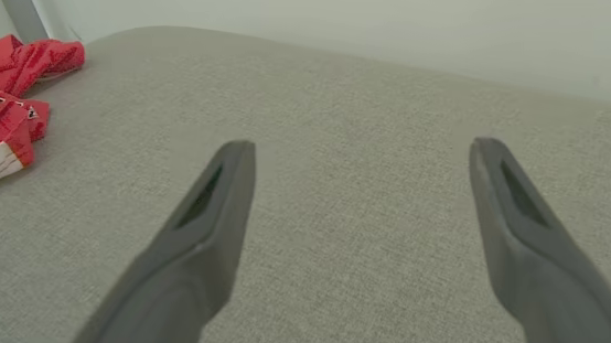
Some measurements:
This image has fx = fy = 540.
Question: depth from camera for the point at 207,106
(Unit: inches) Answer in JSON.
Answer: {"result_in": 16}

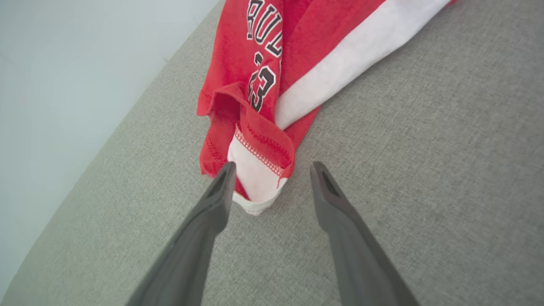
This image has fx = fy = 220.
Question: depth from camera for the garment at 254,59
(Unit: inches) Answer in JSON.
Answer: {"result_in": 5}

